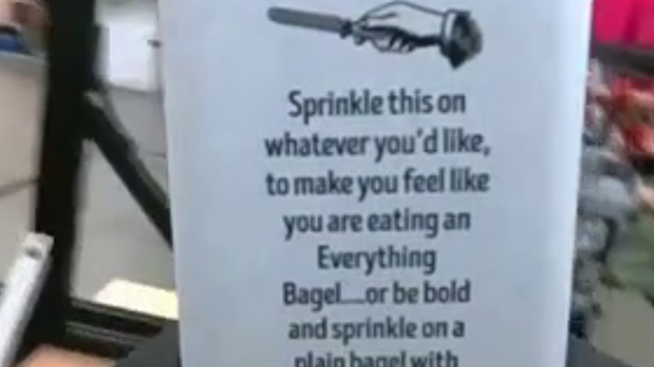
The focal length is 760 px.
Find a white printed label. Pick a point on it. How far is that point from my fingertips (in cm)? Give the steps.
Where the fingertips would meet: pixel (355, 350), depth ≈ 10.9 cm
White printed label: pixel (379, 50), depth ≈ 7.2 cm
Forward = object depth - fingertip depth = 7.2 - 10.9 = -3.7 cm
Right of the fingertips ≈ -0.1 cm
Down from the fingertips ≈ -3.5 cm
Total distance = √(forward² + right² + down²) = √((-3.7)² + (-0.1)² + (-3.5)²) = 5.1 cm
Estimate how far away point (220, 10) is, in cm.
7.2
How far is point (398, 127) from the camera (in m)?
0.074
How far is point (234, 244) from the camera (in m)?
0.078
